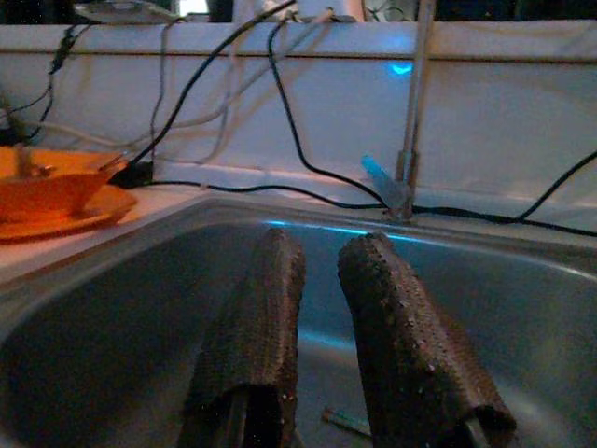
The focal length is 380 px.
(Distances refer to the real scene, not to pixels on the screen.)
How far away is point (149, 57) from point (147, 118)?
9.1 centimetres

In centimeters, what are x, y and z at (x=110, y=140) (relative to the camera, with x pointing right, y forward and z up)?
(-32.4, 63.3, 13.4)

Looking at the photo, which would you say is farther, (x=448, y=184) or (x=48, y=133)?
(x=48, y=133)

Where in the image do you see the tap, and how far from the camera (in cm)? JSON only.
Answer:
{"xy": [410, 104], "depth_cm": 44.3}

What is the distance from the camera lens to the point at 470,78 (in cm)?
45.6

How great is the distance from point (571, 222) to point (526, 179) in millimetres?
76

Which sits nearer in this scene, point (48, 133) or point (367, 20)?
point (367, 20)

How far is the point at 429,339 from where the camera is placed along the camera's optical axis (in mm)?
62

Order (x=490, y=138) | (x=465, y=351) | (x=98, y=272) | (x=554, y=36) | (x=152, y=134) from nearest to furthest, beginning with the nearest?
(x=465, y=351) → (x=98, y=272) → (x=554, y=36) → (x=490, y=138) → (x=152, y=134)

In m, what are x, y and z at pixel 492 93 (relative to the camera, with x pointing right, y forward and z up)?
(0.237, 0.454, 0.154)

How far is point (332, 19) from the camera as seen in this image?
1.511 ft

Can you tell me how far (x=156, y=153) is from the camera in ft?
2.010

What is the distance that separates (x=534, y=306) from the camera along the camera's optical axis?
1.303ft

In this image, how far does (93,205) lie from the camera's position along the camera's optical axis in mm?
454

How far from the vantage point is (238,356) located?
60 mm

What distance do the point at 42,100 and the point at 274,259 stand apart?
2.529ft

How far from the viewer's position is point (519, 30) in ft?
1.368

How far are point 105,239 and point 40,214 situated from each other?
0.086 m
